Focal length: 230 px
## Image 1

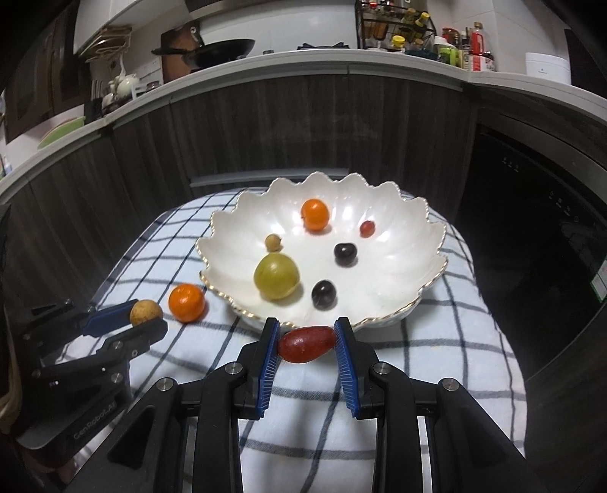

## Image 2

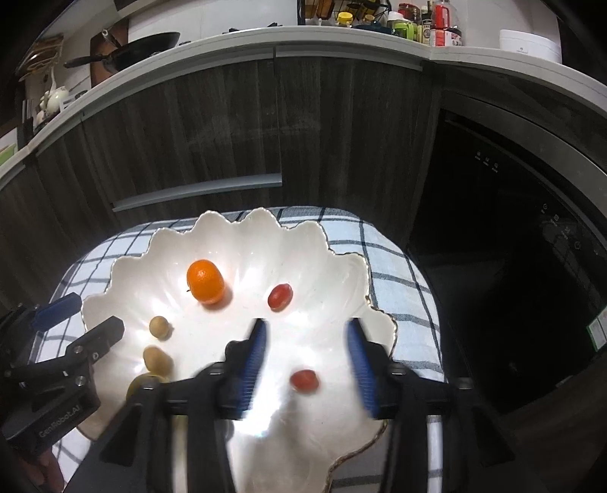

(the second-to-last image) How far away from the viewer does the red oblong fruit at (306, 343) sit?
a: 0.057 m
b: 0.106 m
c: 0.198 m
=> b: 0.106 m
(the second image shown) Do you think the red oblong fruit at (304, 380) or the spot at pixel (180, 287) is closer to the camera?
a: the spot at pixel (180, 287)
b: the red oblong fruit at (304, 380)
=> b: the red oblong fruit at (304, 380)
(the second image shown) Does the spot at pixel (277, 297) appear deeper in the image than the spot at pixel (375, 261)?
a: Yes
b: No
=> b: No
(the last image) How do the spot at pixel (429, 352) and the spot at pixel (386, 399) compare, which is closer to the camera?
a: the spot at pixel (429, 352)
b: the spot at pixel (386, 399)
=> b: the spot at pixel (386, 399)
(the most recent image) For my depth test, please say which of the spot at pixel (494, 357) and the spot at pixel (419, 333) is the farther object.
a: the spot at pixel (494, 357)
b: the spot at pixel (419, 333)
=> a: the spot at pixel (494, 357)
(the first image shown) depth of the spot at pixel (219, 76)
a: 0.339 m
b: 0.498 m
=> b: 0.498 m
